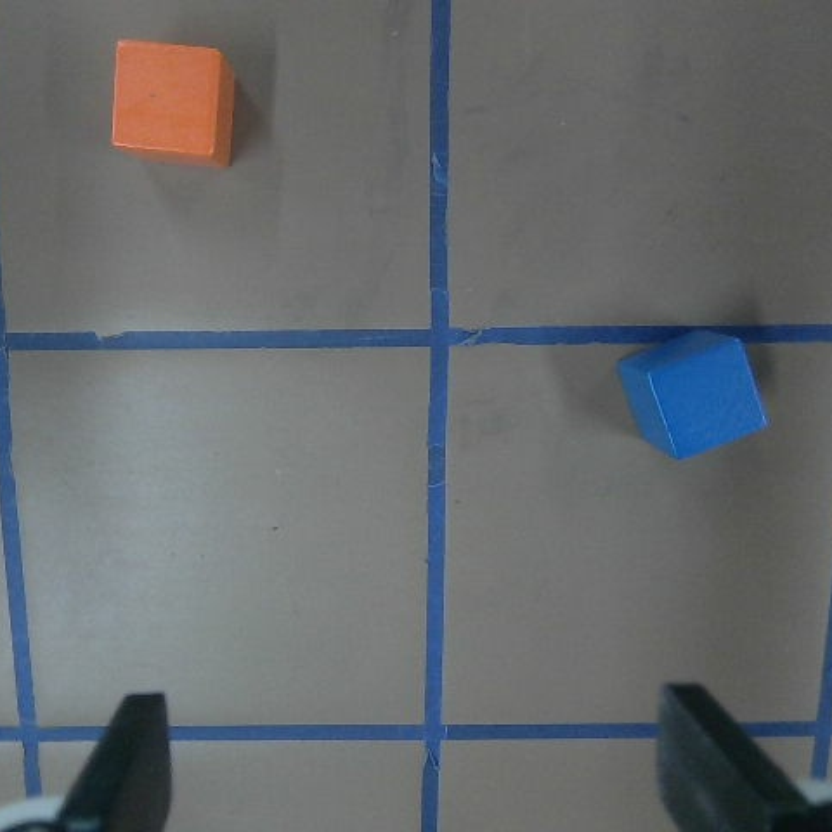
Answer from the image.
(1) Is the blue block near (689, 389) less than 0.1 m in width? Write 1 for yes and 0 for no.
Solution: 1
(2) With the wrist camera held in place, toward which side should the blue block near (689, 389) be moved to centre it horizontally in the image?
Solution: left
